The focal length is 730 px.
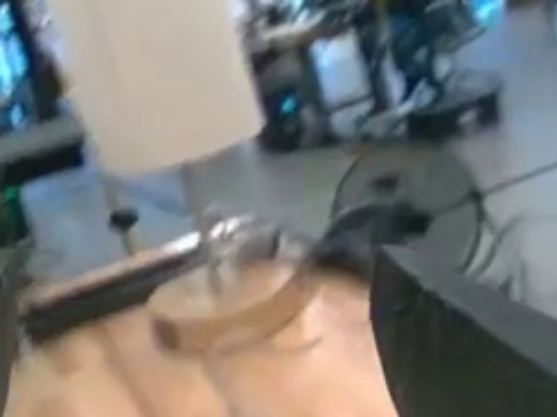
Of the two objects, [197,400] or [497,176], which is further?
[497,176]

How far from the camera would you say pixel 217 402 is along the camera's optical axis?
0.565 m

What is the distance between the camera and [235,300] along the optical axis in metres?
0.664

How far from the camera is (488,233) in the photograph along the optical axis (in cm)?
276.6

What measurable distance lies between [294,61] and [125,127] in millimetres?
4758

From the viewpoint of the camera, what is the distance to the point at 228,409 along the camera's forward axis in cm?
55.5

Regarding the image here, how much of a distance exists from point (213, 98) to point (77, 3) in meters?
0.135

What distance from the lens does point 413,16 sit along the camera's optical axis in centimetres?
486.1

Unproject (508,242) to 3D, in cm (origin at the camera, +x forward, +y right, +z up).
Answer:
(307.2, 86.4, -12.3)

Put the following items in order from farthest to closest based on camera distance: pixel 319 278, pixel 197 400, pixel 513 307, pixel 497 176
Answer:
1. pixel 497 176
2. pixel 319 278
3. pixel 197 400
4. pixel 513 307

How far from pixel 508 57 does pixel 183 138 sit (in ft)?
16.875

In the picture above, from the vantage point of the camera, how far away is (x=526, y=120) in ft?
15.094

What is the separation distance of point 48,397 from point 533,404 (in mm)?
608

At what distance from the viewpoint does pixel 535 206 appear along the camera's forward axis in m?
3.344

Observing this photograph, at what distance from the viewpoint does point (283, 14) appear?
5238mm

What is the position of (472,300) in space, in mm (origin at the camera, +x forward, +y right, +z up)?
(93, 22, -11)

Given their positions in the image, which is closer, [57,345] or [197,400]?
[197,400]

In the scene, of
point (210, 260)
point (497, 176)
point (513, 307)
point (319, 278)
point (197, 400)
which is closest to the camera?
point (513, 307)

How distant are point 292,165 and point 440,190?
246.2cm

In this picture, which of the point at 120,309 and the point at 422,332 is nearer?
the point at 422,332

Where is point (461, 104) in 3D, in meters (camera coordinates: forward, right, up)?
(4.675, 1.070, 0.634)

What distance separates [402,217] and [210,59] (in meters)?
2.020

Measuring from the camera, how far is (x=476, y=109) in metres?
4.720
